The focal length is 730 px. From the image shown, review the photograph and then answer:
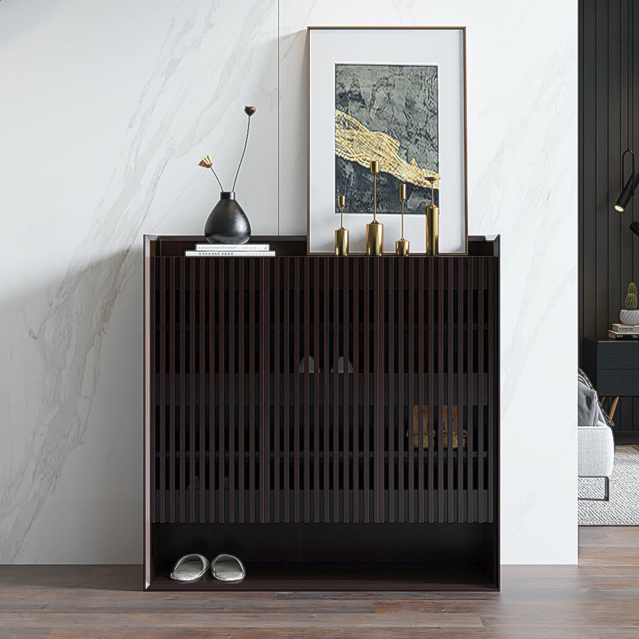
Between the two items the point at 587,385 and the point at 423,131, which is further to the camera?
the point at 587,385

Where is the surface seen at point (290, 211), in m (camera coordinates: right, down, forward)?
(-0.11, -0.41, 2.74)

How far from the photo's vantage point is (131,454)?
9.04ft

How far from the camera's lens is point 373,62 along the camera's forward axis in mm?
2689

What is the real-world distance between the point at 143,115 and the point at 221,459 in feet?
4.27

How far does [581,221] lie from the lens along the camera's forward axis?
547 cm

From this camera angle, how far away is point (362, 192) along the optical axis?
8.89 ft

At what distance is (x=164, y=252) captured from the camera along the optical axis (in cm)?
272

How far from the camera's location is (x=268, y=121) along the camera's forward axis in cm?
273

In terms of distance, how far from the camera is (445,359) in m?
2.53

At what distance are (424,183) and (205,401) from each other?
113 centimetres

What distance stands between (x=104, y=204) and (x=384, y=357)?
1.20m

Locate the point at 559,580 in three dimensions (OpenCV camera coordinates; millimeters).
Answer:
(854, 927, 2586)

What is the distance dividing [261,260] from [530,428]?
3.96ft

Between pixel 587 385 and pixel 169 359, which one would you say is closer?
pixel 169 359

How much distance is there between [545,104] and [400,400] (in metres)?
1.25

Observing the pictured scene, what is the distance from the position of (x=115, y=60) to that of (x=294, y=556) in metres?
1.97

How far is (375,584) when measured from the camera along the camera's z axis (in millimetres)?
2520

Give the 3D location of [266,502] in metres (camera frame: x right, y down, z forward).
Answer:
(-0.18, 0.62, 2.48)

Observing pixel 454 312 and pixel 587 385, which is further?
pixel 587 385

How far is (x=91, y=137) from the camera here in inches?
107
